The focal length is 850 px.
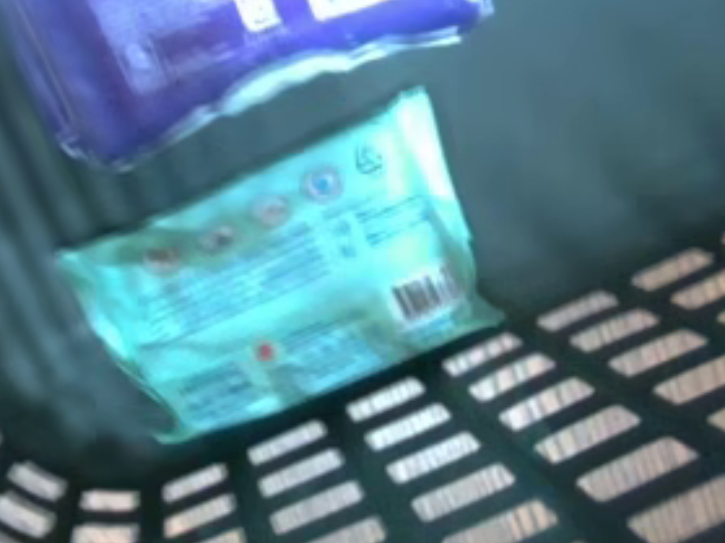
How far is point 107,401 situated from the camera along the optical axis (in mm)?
280

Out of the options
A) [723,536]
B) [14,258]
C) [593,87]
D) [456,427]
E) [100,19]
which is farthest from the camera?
[593,87]

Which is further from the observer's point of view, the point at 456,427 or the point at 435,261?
the point at 435,261

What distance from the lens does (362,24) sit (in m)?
0.237

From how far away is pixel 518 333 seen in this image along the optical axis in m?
0.292

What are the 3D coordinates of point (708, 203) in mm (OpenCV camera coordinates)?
(123, -24, 321)

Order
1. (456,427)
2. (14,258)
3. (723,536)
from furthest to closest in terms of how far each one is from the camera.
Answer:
(14,258), (456,427), (723,536)

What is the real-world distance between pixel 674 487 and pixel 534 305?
0.395 ft

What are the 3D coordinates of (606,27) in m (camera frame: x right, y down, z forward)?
(0.083, -0.084, 0.309)

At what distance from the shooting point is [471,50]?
300 millimetres

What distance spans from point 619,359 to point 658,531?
3.10 inches

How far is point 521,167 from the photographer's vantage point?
1.007ft

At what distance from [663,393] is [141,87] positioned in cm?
16.2

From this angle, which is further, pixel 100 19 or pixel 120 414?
pixel 120 414

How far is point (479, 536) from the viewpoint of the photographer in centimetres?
19.8

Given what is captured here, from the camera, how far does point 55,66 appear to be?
0.223m

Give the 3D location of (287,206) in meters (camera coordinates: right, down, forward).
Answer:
(-0.026, -0.021, 0.282)

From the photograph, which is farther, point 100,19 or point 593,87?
point 593,87

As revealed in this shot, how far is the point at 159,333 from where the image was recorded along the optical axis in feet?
0.901

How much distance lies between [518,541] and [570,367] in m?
0.080

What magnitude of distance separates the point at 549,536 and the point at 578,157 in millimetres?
159

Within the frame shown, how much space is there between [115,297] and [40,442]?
57 millimetres

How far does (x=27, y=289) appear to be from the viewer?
0.894ft
